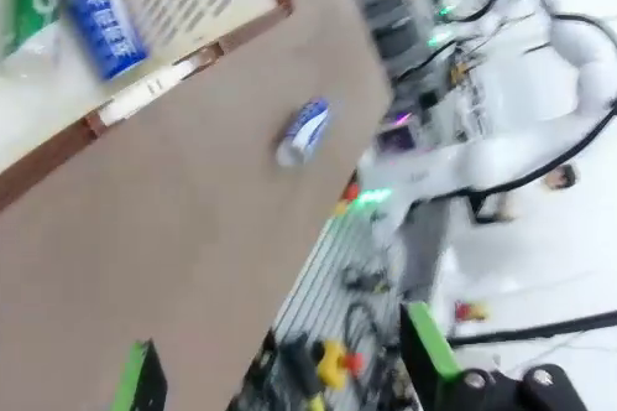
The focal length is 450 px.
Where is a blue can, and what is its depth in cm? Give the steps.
Position in the image: (303, 134)
Opposite edges: (290, 125), (319, 139)
Size in the image = √((319 − 290)² + (139 − 125)²) = 32 px
Real size ≈ 4.9 cm
Depth = focal length × real size ÷ size in the image = 450 × 4.9 ÷ 32 = 68.9 cm
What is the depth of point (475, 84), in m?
2.40
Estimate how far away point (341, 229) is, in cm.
102.3
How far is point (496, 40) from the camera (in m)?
2.31
